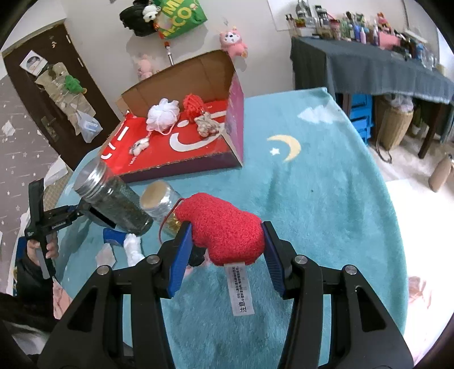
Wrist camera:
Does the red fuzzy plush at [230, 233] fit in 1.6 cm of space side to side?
No
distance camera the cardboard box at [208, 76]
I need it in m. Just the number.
0.38
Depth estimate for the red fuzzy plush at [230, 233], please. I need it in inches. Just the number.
4
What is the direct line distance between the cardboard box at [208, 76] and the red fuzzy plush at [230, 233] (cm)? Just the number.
40
